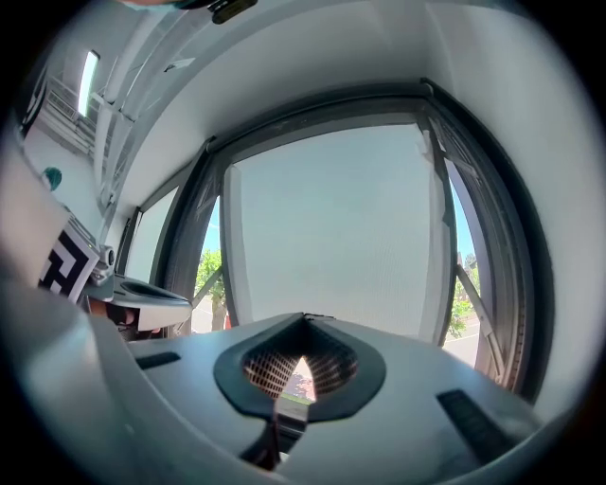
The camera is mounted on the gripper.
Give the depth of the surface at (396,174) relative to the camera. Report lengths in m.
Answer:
0.363m or so.
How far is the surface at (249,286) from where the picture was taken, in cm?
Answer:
It's roughly 54.1cm from the lens.
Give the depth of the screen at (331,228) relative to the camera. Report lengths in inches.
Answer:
Around 17.0in.
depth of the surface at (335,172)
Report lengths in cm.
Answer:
It's 42.8cm away.
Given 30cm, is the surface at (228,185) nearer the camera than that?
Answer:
nope
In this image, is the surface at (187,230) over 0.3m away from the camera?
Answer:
yep
